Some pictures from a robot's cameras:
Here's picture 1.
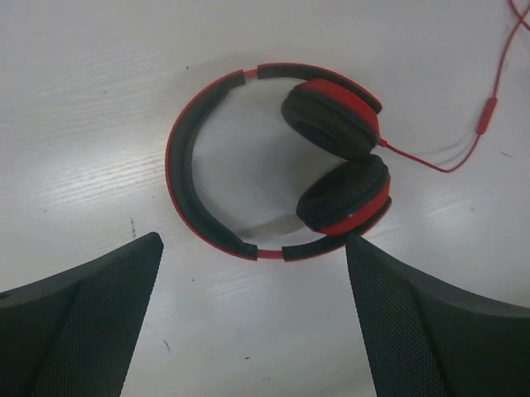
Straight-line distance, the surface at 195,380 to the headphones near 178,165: 9.5 in.
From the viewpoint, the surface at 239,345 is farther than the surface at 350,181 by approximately 3.8 in.
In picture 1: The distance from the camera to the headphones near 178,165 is 11.0 in.
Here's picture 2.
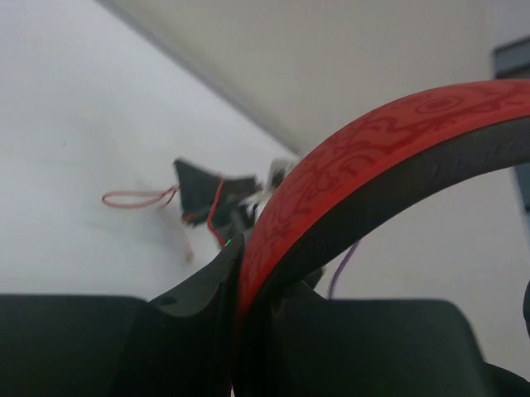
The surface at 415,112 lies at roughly 2.9 in from the camera.
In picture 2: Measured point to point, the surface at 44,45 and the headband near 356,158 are 21.9 in apart.
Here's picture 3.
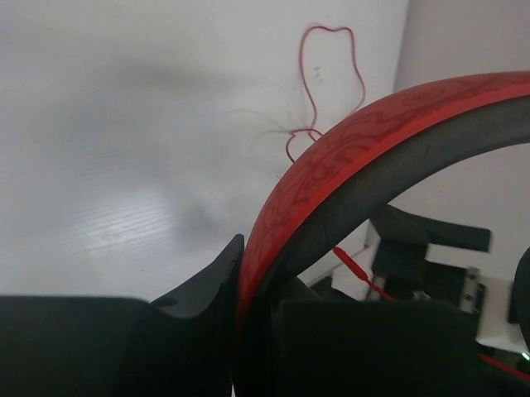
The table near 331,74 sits 21.1 in from the camera.
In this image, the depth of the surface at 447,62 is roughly 25.6 in.
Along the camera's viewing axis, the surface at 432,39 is 26.0 in out.
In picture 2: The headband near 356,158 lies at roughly 2.9 in from the camera.
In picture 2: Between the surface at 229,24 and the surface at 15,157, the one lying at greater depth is the surface at 229,24.
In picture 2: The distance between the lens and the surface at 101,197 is 19.3 in.
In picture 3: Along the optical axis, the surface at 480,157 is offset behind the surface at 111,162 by 13.1 in.
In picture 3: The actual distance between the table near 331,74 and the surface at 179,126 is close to 11.8 in.
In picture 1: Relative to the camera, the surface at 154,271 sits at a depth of 5.5 in.
